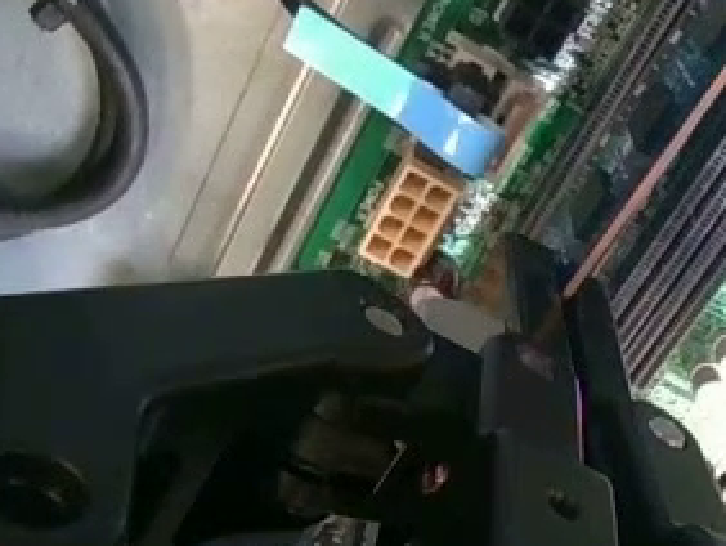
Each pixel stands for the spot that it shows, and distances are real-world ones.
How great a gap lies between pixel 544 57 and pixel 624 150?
0.82 inches

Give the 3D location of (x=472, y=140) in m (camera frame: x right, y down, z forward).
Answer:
(0.016, -0.019, 0.150)

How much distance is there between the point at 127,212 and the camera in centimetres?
20.2

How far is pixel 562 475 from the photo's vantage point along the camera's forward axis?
0.317ft

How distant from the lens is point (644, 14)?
0.514ft

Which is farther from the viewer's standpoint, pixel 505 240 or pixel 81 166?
pixel 81 166

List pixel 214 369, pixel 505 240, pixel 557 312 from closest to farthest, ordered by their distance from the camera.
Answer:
pixel 214 369 < pixel 557 312 < pixel 505 240

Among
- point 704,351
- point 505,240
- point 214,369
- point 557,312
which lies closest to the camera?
point 214,369

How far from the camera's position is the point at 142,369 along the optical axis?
0.089 m

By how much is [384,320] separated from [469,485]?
0.024 metres

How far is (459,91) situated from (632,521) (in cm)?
7.5

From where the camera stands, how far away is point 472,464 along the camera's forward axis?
0.102 m

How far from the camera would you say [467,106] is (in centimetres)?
15.4

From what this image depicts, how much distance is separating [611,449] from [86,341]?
0.061 m

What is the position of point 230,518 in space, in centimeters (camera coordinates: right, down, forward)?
(-1.3, 2.5, 10.5)

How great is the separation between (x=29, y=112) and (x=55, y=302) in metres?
0.114

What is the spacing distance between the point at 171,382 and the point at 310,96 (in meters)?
0.104

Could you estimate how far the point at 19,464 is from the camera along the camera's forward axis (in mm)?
75

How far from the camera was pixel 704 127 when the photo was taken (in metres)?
0.161

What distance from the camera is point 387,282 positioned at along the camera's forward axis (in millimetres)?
181

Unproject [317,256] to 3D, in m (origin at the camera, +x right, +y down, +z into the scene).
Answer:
(-0.008, -0.003, 0.185)

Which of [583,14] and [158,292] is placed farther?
[583,14]

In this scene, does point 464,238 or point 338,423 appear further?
point 464,238
